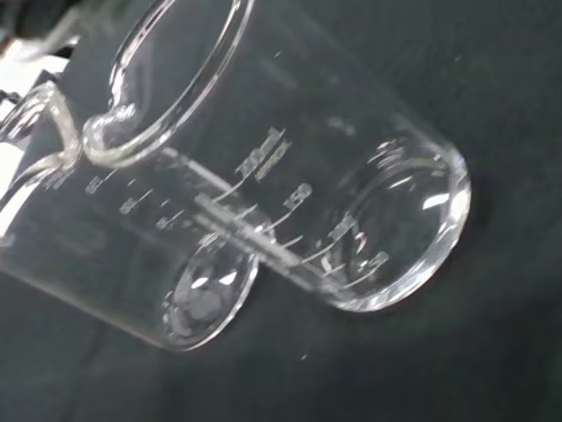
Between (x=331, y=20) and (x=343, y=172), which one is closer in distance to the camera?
(x=343, y=172)

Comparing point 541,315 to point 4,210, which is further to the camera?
point 4,210

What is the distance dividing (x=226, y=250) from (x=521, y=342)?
0.154m

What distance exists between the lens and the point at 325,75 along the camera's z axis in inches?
8.76

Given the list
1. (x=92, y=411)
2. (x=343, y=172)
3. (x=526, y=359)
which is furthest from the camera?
(x=92, y=411)

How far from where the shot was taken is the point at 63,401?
1.246 ft

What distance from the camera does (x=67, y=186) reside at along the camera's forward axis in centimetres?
29.0

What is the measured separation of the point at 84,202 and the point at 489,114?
145 mm

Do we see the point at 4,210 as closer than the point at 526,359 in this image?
No

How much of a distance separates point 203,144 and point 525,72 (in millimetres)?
115

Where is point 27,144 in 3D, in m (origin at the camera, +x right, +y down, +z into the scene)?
(-0.096, -0.025, 0.310)

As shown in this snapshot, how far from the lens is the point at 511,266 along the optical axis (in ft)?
0.729

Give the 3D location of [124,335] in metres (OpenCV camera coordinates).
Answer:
(-0.070, 0.056, 0.367)

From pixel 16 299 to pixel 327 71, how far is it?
0.332m

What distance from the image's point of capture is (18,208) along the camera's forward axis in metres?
0.283

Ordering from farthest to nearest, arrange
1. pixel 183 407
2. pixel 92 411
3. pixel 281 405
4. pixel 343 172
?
pixel 92 411
pixel 183 407
pixel 281 405
pixel 343 172

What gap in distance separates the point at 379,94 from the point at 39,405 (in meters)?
0.246

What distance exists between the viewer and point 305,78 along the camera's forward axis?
21.5 cm

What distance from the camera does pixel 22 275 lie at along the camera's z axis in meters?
0.299

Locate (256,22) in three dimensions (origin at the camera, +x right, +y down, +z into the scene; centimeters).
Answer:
(-0.6, -4.7, 20.5)

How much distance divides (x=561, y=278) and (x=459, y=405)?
0.042 metres

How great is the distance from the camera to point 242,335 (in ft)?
0.981

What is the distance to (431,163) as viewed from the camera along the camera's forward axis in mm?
248
